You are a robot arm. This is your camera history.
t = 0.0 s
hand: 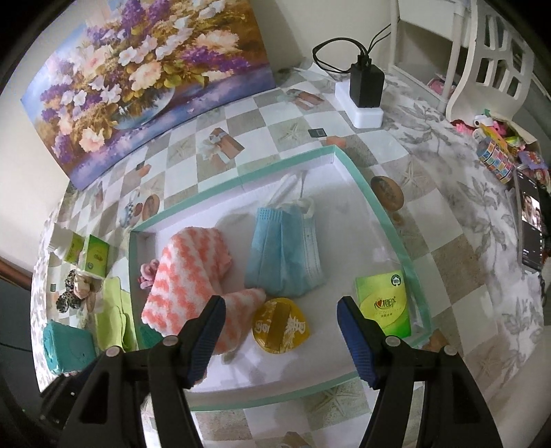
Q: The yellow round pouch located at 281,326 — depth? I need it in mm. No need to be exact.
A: approx. 179mm
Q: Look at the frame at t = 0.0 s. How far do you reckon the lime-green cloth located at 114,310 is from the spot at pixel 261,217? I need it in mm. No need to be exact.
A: approx. 265mm
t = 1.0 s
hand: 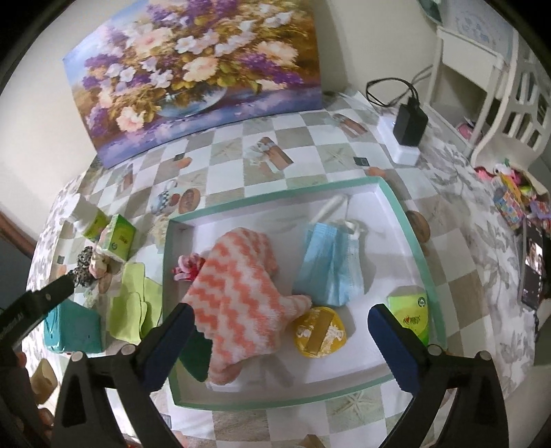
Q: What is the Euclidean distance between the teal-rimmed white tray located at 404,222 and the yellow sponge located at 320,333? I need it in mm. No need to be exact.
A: approx. 164mm
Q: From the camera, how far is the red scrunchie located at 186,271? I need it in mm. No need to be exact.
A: approx. 227mm
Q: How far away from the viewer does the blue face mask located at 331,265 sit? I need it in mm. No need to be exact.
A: approx. 208mm
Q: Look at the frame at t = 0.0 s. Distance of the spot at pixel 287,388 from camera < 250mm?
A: yes
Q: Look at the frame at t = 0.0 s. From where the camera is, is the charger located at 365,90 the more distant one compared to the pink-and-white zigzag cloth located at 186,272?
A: yes
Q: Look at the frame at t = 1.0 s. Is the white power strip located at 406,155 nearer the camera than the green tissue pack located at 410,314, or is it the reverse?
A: the green tissue pack
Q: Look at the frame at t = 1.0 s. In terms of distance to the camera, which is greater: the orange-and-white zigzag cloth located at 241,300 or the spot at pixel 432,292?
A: the spot at pixel 432,292
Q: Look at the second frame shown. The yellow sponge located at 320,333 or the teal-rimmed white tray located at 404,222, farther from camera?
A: the teal-rimmed white tray
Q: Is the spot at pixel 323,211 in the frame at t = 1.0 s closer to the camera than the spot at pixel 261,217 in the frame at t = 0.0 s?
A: no
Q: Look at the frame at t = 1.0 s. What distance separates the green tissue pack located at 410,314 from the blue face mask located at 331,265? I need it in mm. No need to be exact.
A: approx. 100mm
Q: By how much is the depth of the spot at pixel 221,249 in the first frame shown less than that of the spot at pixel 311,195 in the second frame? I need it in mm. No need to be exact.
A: 45mm
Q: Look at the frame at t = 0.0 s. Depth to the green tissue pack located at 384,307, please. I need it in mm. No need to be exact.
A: approx. 163mm
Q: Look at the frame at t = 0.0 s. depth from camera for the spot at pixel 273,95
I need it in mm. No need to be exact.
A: approx. 345mm
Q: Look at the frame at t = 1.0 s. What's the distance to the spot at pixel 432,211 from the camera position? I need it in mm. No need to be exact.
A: approx. 256mm
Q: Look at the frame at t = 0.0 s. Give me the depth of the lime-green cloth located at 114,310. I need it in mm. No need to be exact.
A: approx. 234mm
